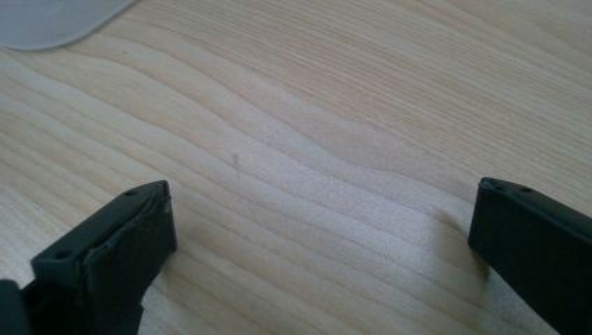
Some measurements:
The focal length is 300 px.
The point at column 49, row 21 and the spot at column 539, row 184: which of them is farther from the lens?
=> The point at column 49, row 21
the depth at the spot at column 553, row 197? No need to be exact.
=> Roughly 11cm
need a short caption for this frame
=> Two dark gripper fingers over a light wood-grain surface, with part of a translucent greyish item at the top left.
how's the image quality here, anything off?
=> Usable and evenly lit, but a bit grainy and soft.
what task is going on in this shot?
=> Not clear, the gripper is open and holding nothing.
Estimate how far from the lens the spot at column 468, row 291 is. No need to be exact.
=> Roughly 9cm
